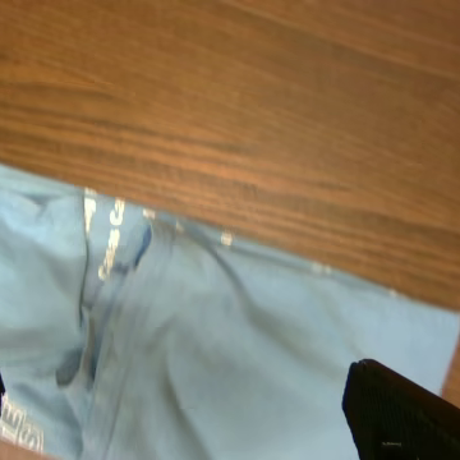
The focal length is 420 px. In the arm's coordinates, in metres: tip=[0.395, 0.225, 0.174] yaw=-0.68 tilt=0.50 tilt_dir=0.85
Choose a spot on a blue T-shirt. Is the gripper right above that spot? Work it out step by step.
Blue T-shirt: at (174, 337)
Spot straight below the gripper: (167, 300)
Error right in the picture: about 0.005 m
Error up in the picture: about -0.025 m
Picture right, in the arm's axes = (cos(yaw), sin(yaw)) = (cos(-0.68), sin(-0.68)) = (0.778, -0.629)
Picture up, in the arm's axes = (-sin(yaw), cos(yaw)) = (0.629, 0.778)
Move = error right * picture right + error up * picture up = 0.005 * (0.778, -0.629) + (-0.025) * (0.629, 0.778) = (-0.012, -0.023) m
New position = tip + move = (0.395, 0.225) + (-0.012, -0.023) = (0.383, 0.202) m
Length of the move = sqrt((-0.012)^2 + (-0.023)^2) = 0.026 m
Lined up (within 0.02 m)? 0.026 >= 0.02, so no
